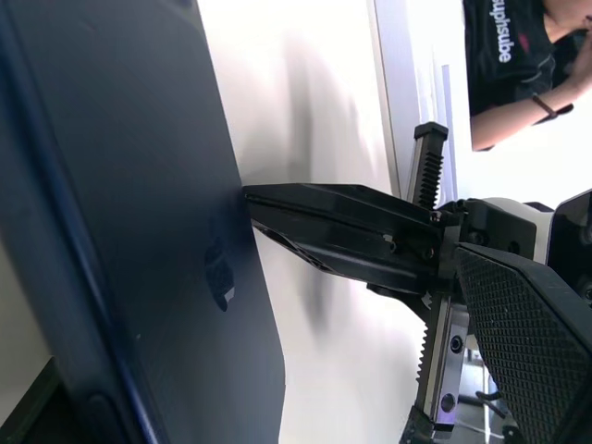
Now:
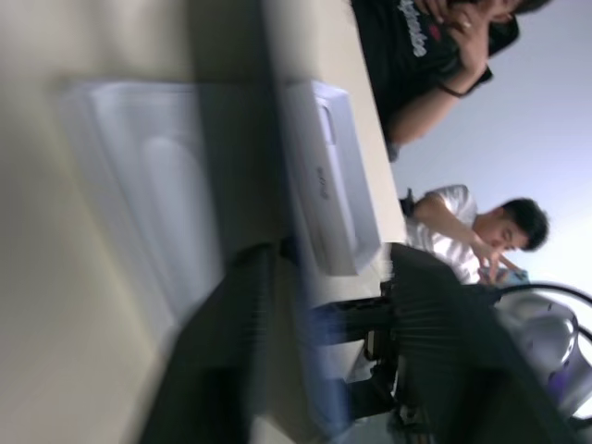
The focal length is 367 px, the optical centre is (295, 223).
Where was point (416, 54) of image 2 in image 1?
[501, 59]
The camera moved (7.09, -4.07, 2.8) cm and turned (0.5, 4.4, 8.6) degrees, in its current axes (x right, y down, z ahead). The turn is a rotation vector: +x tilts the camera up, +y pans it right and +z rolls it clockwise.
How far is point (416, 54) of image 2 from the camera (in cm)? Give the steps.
Match in image 1: (501, 59)
Lens distortion: small
Corrected for the turn = (501, 59) rotated by (-0.5, -4.4, -8.6) degrees = (440, 43)
Disparity in x = 440 - 416 = 24 px
Pixels from centre = 440 - 295 = 145 px
Depth = (focal length × move right - pixels from centre × move ahead) / disparity = (367 × 7.09 - 145 × 2.8) / 24 = (2602.03 - 406) / 24 = 2196.03 / 24 = 91.5 cm
